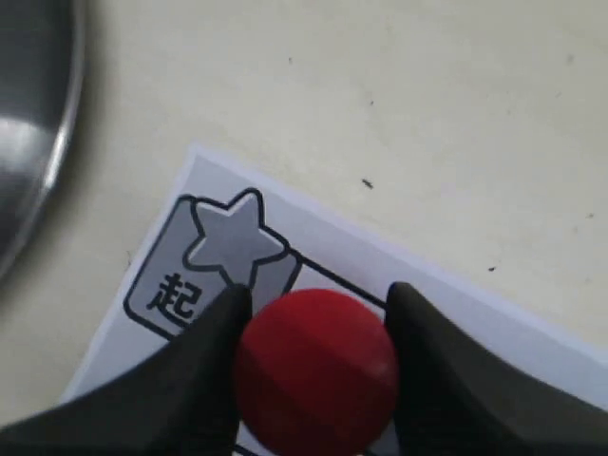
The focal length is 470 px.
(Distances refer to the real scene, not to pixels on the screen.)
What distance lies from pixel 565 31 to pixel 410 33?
0.054 metres

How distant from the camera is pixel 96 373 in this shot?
176 mm

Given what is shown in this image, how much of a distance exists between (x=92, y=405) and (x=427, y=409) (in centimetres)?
5.5

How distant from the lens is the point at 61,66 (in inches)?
7.11

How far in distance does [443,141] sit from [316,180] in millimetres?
48

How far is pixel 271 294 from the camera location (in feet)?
0.563

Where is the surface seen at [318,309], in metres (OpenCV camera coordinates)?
(0.003, 0.020, 0.095)

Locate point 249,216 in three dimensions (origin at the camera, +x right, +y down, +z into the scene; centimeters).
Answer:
(-2.0, 0.3, 17.5)

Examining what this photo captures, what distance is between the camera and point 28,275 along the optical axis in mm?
183

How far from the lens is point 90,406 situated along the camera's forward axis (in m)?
0.064

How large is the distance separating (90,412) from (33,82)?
0.169 m

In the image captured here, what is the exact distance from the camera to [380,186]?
0.171 meters

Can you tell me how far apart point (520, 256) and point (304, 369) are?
0.344 ft

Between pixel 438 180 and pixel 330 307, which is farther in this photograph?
pixel 438 180

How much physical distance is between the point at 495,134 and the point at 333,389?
0.386 ft

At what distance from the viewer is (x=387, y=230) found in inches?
6.66

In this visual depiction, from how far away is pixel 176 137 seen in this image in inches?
7.18

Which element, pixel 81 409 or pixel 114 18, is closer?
pixel 81 409

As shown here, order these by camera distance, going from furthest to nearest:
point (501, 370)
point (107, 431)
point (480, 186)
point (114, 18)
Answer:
point (114, 18), point (480, 186), point (501, 370), point (107, 431)

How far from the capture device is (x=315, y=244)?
17.1cm

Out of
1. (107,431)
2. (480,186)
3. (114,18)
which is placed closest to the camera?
(107,431)

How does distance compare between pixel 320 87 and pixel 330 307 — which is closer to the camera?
pixel 330 307

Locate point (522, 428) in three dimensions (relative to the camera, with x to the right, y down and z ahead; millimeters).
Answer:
(26, 26, 56)
